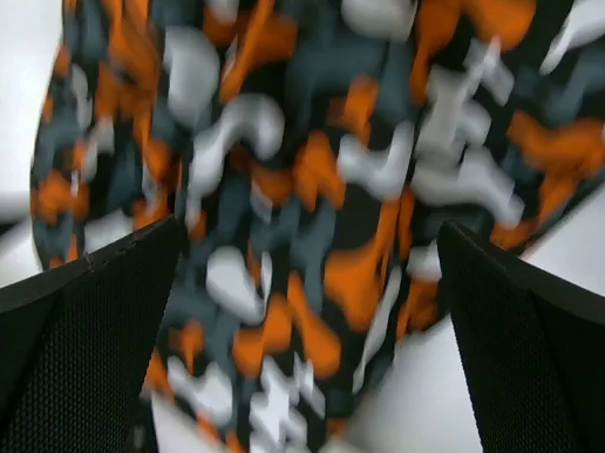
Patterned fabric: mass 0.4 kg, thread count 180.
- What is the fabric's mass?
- 0.4 kg
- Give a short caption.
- Gripper above a camouflage-patterned cloth
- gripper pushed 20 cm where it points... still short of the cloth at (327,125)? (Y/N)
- N
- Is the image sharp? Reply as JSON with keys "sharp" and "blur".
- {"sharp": false, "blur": "strong"}
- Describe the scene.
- A piece of fabric with an orange, dark grey and light grey camouflage-like pattern lies on a pale surface. Two dark gripper fingers reach in from the lower left and lower right corners. The view is blurry, so fine details are hard to make out.
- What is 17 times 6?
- 102
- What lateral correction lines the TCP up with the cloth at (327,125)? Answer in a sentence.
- I need to move sideways to line up with the cloth at (327,125), and the move is 0.6 cm right.
